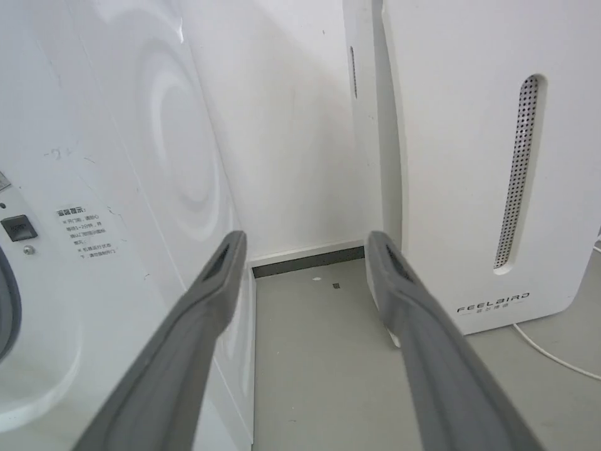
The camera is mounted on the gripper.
farther target (pixel 551,257, pixel 571,304):
Pixel 571,304
viewer distance to pixel 578,186:
18.0 inches
pixel 273,418 depth (from camera):
22.1 inches
